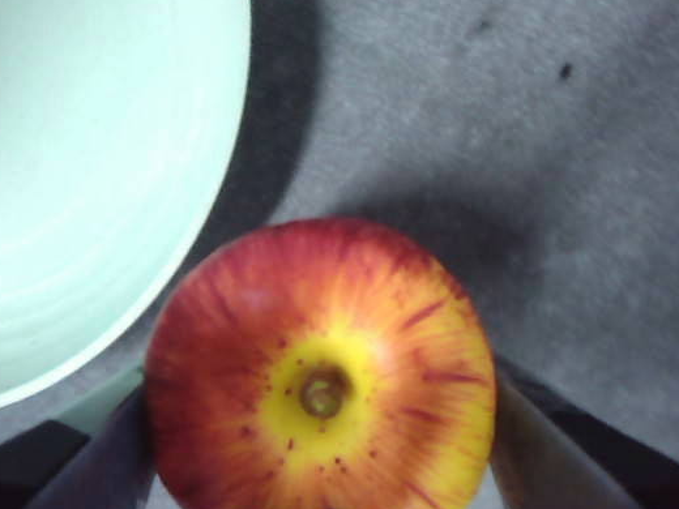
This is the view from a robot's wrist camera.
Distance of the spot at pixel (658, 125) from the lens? 15.3 centimeters
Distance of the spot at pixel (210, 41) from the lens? 15.9 centimeters
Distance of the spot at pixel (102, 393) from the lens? 10.5 centimeters
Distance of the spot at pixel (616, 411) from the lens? 15.6 centimeters
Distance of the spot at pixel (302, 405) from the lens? 10.1 centimeters
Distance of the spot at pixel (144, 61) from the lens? 17.1 centimeters
